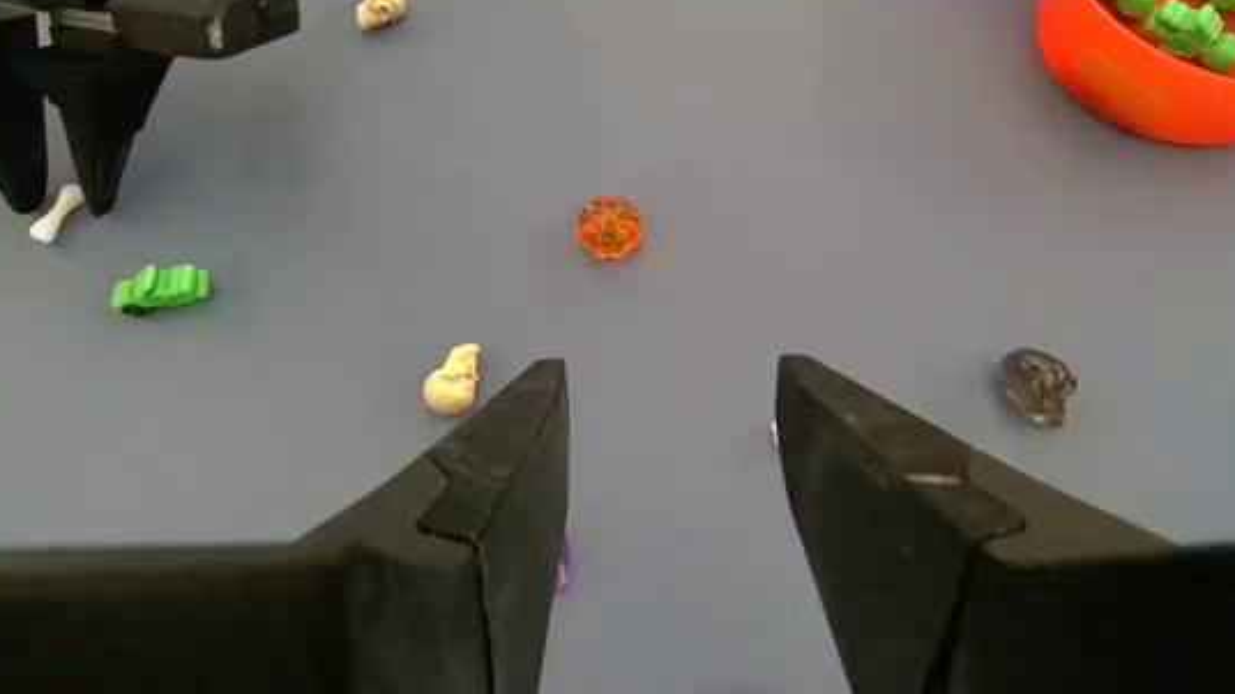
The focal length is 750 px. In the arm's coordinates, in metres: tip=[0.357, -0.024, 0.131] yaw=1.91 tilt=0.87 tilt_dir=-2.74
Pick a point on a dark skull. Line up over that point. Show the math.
Dark skull: pixel (1035, 383)
Where the gripper would land: (665, 549)
Error right in the image ≈ 0.116 m
Error up in the image ≈ 0.045 m
Image right, in the arm's axes = (cos(yaw), sin(yaw)) = (cos(1.91), sin(1.91)) = (-0.333, 0.943)
Image up, in the arm's axes = (-sin(yaw), cos(yaw)) = (-0.943, -0.333)
Move = error right × image right + error up × image up = 0.116 × (-0.333, 0.943) + 0.045 × (-0.943, -0.333) = (-0.081, 0.094) m
Target = tip + move = (0.357, -0.024) + (-0.081, 0.094) = (0.276, 0.070) m
Distance to move = √((-0.081)² + 0.094²) = 0.124 m
Already lined up (within 0.02 m)? 0.124 ≥ 0.02, so no
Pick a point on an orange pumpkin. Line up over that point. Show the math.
Orange pumpkin: pixel (611, 229)
Where the gripper would land: (665, 549)
Error right in the image ≈ -0.015 m
Error up in the image ≈ 0.106 m
Image right, in the arm's axes = (cos(yaw), sin(yaw)) = (cos(1.91), sin(1.91)) = (-0.333, 0.943)
Image up, in the arm's axes = (-sin(yaw), cos(yaw)) = (-0.943, -0.333)
Move = error right × image right + error up × image up = -0.015 × (-0.333, 0.943) + 0.106 × (-0.943, -0.333) = (-0.095, -0.049) m
Target = tip + move = (0.357, -0.024) + (-0.095, -0.049) = (0.262, -0.073) m
Distance to move = √((-0.095)² + (-0.049)²) = 0.107 m
Already lined up (within 0.02 m)? 0.107 ≥ 0.02, so no
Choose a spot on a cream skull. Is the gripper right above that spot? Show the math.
Cream skull: pixel (455, 381)
Where the gripper would land: (665, 549)
Error right in the image ≈ -0.065 m
Error up in the image ≈ 0.050 m
Image right, in the arm's axes = (cos(yaw), sin(yaw)) = (cos(1.91), sin(1.91)) = (-0.333, 0.943)
Image up, in the arm's axes = (-sin(yaw), cos(yaw)) = (-0.943, -0.333)
Move = error right × image right + error up × image up = -0.065 × (-0.333, 0.943) + 0.050 × (-0.943, -0.333) = (-0.026, -0.078) m
Target = tip + move = (0.357, -0.024) + (-0.026, -0.078) = (0.331, -0.102) m
Distance to move = √((-0.026)² + (-0.078)²) = 0.082 m
Lined up (within 0.02 m)? 0.082 ≥ 0.02, so no
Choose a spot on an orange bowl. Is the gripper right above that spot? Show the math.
Orange bowl: pixel (1187, 95)
Where the gripper would land: (665, 549)
Error right in the image ≈ 0.178 m
Error up in the image ≈ 0.135 m
Image right, in the arm's axes = (cos(yaw), sin(yaw)) = (cos(1.91), sin(1.91)) = (-0.333, 0.943)
Image up, in the arm's axes = (-sin(yaw), cos(yaw)) = (-0.943, -0.333)
Move = error right × image right + error up × image up = 0.178 × (-0.333, 0.943) + 0.135 × (-0.943, -0.333) = (-0.187, 0.123) m
Target = tip + move = (0.357, -0.024) + (-0.187, 0.123) = (0.170, 0.099) m
Distance to move = √((-0.187)² + 0.123²) = 0.224 m
Lined up (within 0.02 m)? 0.224 ≥ 0.02, so no
